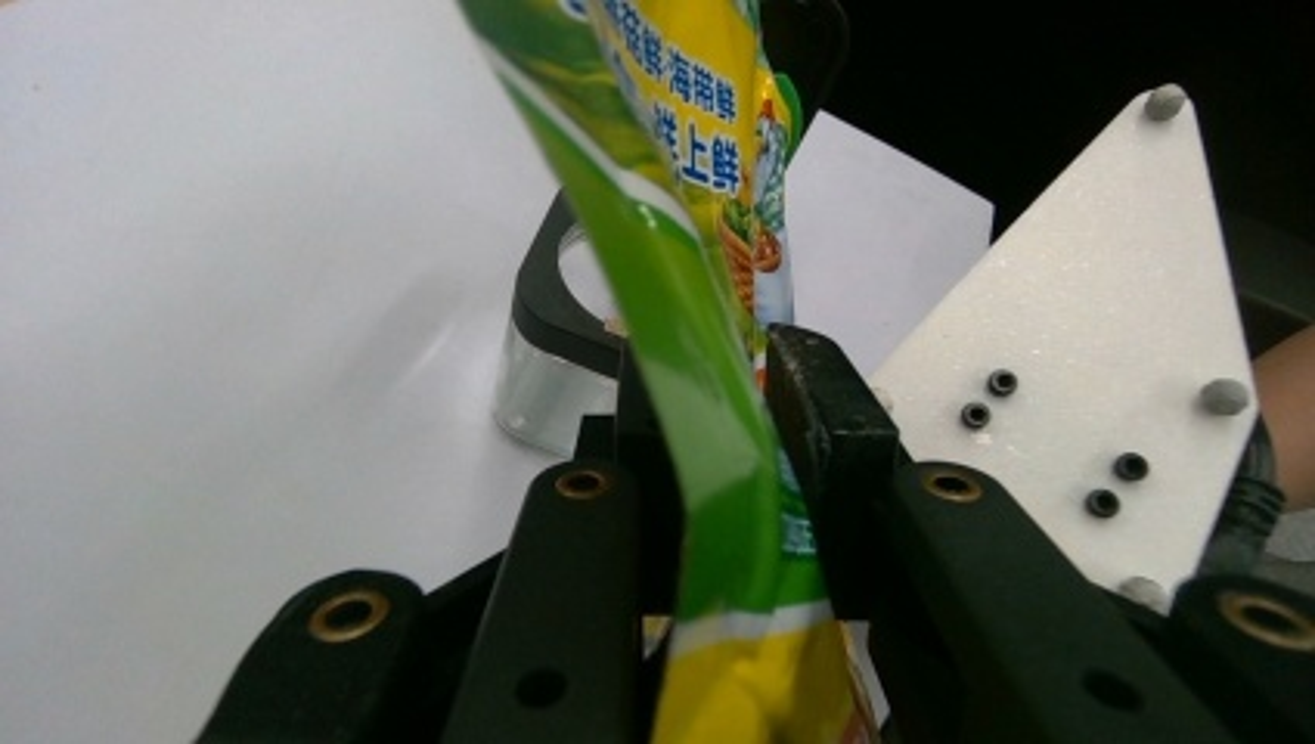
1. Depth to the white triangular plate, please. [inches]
roughly 4.1 inches
